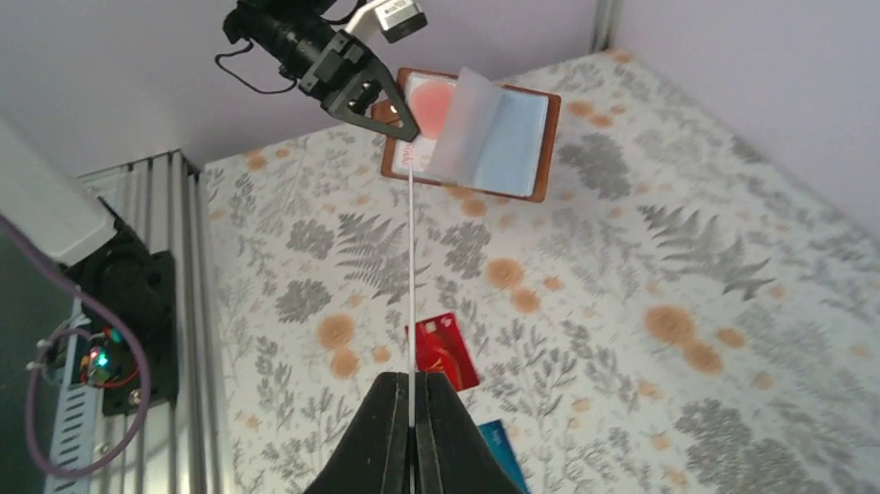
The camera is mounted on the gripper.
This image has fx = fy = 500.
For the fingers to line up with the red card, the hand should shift 2.2 cm right.
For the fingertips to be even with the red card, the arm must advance 32.5 cm.
